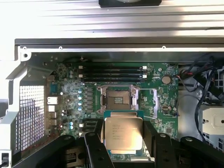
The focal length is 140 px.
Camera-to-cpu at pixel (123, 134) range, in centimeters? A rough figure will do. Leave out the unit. 14
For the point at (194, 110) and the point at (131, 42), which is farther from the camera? point at (194, 110)
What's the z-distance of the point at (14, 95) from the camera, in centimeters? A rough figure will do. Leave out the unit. 20
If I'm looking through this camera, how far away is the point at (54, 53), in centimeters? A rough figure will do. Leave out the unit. 20
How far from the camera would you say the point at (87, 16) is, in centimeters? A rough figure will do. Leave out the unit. 36
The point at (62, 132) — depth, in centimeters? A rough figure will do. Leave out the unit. 34
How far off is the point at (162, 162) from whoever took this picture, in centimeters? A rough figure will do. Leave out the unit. 7
